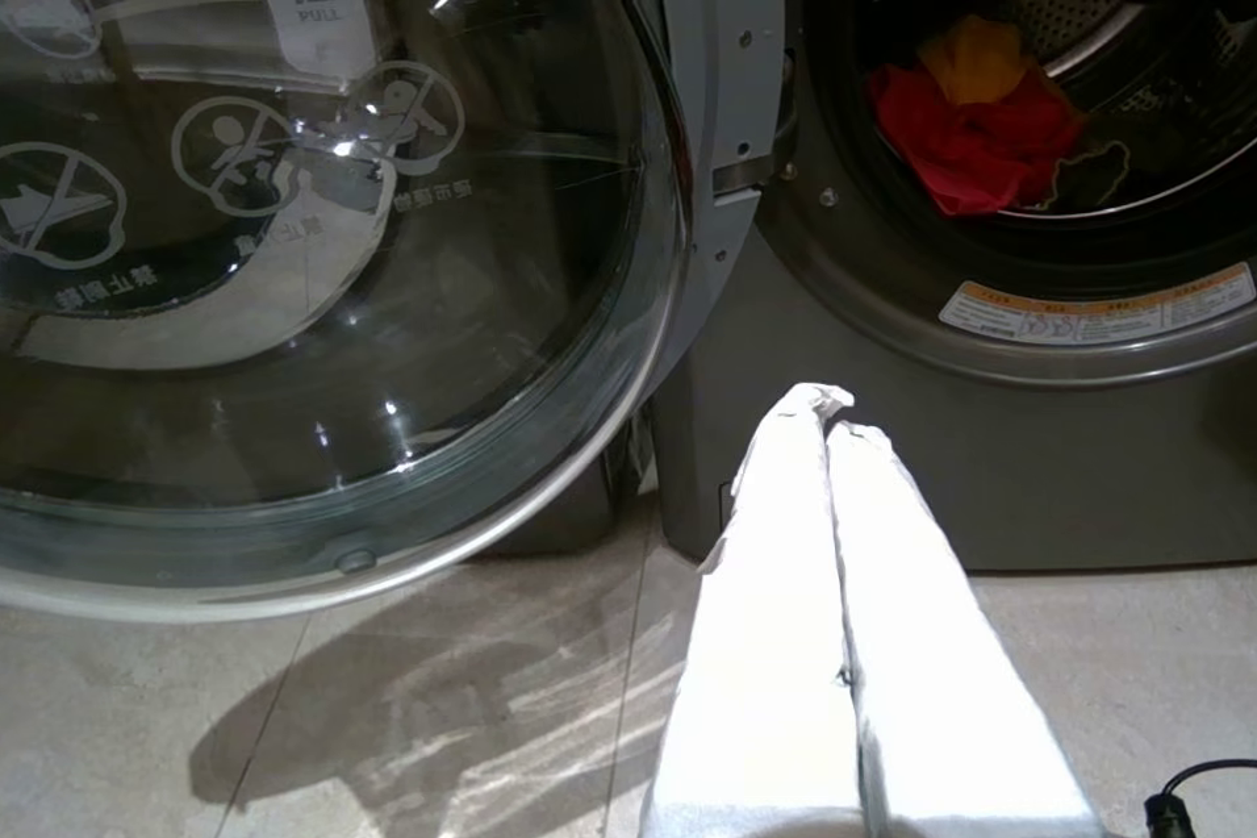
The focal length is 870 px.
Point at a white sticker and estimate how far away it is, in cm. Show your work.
Location: (1010, 317)
Edge pixels: (940, 319), (1255, 298)
Apparent span = sqrt((1255 - 940)**2 + (319 - 298)**2) = 316 px
True span ~ 23.5 cm
Depth = focal length * true span / apparent span = 870 * 23.5 / 316 = 64.7 cm
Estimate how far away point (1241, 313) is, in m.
0.650
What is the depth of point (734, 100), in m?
0.452
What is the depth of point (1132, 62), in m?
0.966
